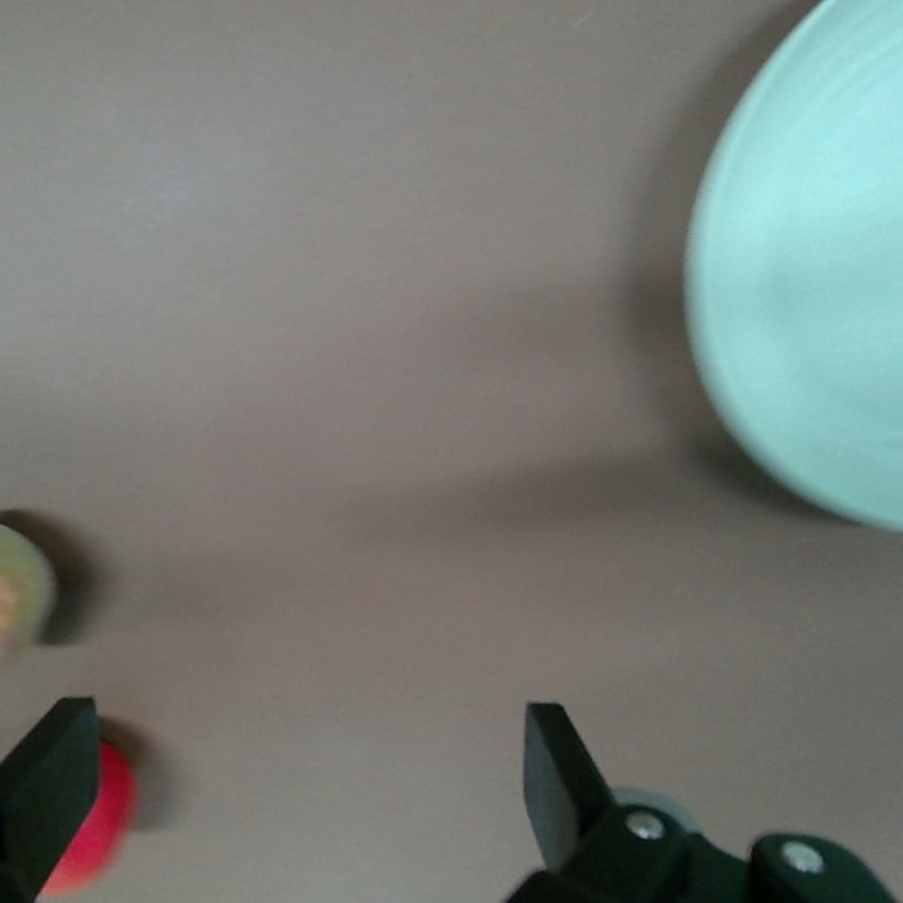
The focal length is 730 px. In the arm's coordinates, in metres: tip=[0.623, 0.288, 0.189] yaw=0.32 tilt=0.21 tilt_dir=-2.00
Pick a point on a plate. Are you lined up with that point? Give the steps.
Plate: pixel (826, 221)
Spot straight below the gripper: (397, 475)
Offset right in the picture ≈ 0.169 m
Offset up in the picture ≈ 0.113 m
Picture right, in the arm's axes = (cos(yaw), sin(yaw)) = (cos(0.32), sin(0.32)) = (0.949, 0.315)
Picture up, in the arm's axes = (-sin(yaw), cos(yaw)) = (-0.315, 0.949)
Move = offset right × picture right + offset up × picture up = 0.169 × (0.949, 0.315) + 0.113 × (-0.315, 0.949) = (0.125, 0.160) m
New position = tip + move = (0.623, 0.288) + (0.125, 0.160) = (0.748, 0.448) m
Length of the move = √(0.125² + 0.160²) = 0.203 m
Lined up (within 0.02 m)? 0.203 ≥ 0.02, so no
